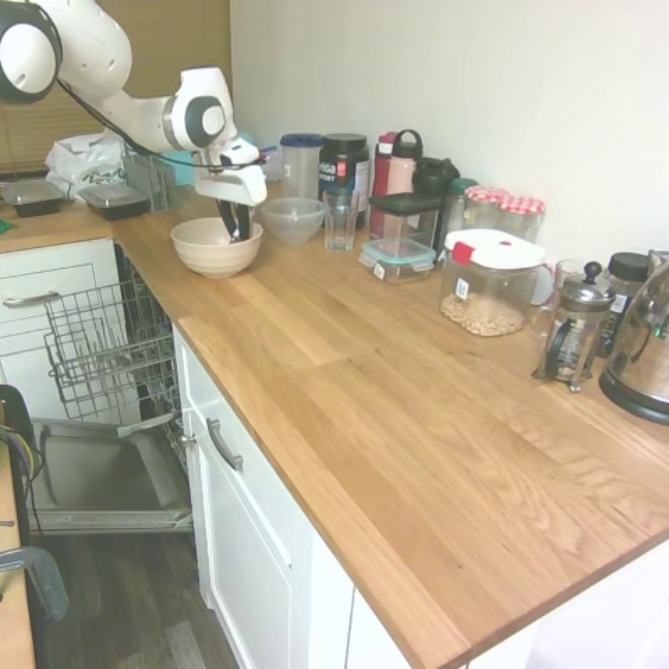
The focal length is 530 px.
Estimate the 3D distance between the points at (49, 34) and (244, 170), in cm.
46.5
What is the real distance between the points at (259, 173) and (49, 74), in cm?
48.4
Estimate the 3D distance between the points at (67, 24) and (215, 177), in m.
0.463
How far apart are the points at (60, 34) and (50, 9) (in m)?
0.028
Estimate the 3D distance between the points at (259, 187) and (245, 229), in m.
0.124
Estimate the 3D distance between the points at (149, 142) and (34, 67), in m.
0.387
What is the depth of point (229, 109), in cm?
100.9
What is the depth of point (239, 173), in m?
1.022
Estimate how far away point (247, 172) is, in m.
1.022
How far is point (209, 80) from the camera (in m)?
0.961
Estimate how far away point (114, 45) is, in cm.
72.3
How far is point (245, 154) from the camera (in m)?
1.017
